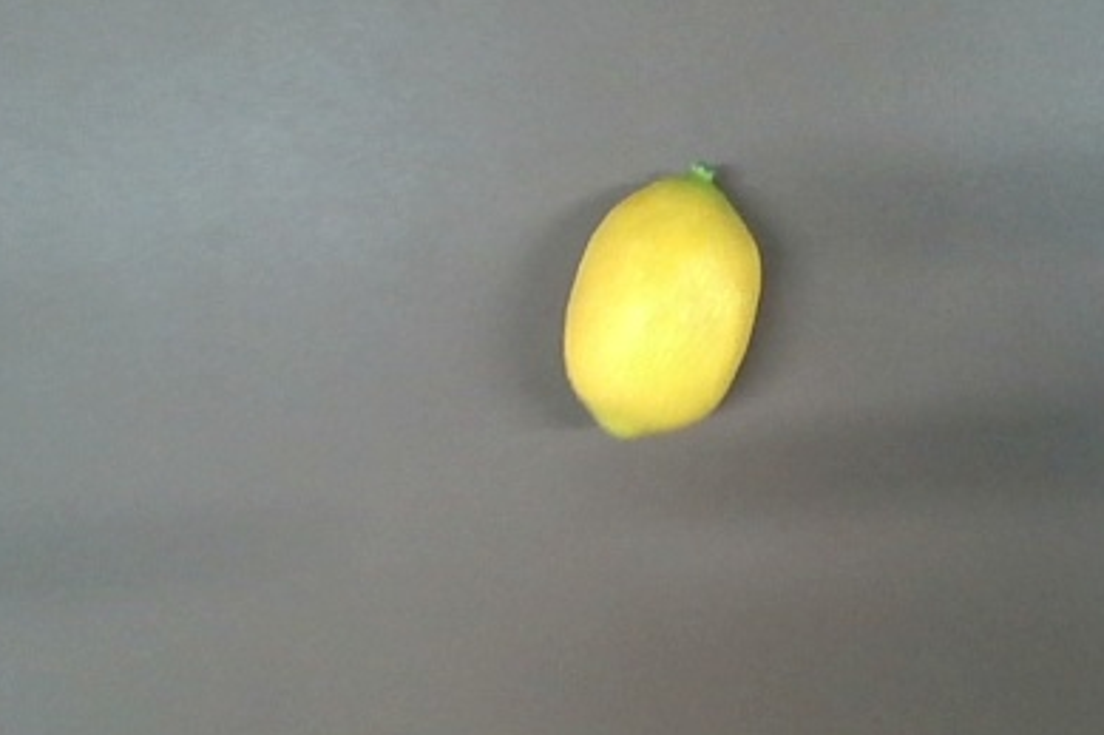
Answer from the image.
the lemon near (662, 302) width = 6.2 cm.
range to the lemon near (662, 302) = 35.6 cm.
